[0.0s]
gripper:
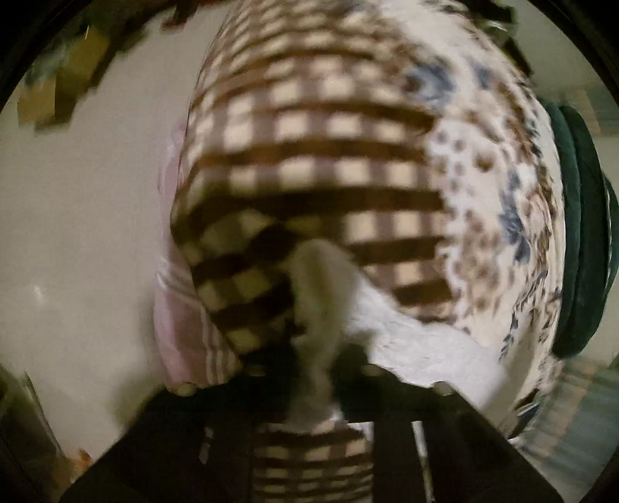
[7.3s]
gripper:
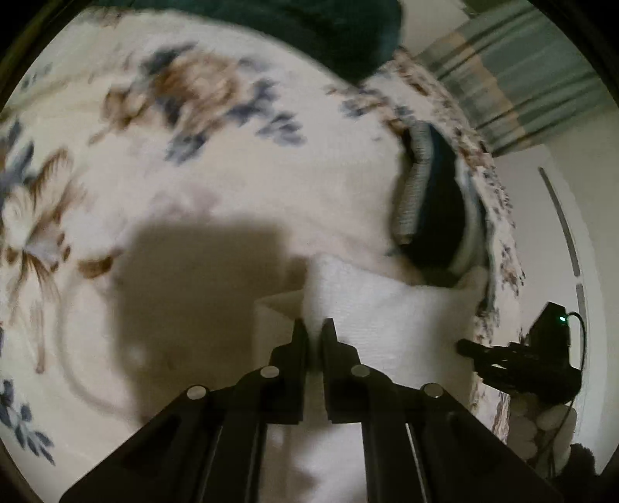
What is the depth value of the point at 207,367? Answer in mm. about 119 mm
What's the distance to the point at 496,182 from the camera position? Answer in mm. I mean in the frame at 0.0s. about 154 mm
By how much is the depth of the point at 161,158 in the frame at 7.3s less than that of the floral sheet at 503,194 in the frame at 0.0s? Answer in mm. 32 mm
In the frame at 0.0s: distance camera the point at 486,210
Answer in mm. about 151 mm
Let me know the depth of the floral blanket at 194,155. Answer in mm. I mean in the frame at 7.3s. about 140 mm
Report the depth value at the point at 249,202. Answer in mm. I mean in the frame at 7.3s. about 157 mm
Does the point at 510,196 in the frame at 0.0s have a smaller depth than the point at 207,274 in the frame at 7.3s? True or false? false
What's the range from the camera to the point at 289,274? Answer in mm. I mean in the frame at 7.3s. about 164 mm
